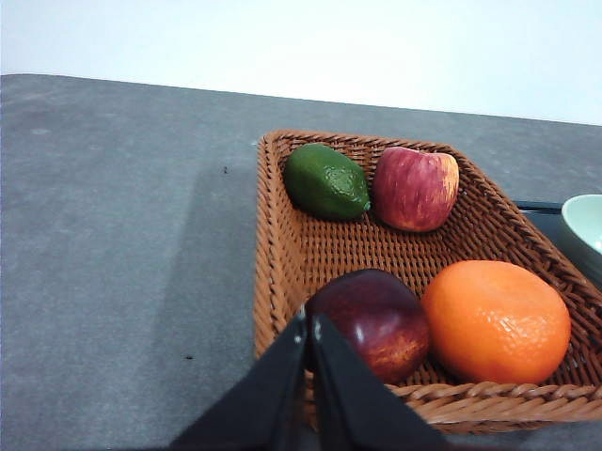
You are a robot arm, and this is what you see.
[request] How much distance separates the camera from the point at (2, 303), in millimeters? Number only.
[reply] 268
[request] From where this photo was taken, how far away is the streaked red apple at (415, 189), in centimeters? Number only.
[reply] 33.7
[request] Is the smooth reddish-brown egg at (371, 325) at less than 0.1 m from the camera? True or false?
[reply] false
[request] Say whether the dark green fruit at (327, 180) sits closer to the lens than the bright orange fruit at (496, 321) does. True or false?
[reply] false
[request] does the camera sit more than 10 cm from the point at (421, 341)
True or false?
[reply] true
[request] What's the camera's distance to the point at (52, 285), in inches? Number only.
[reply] 11.3
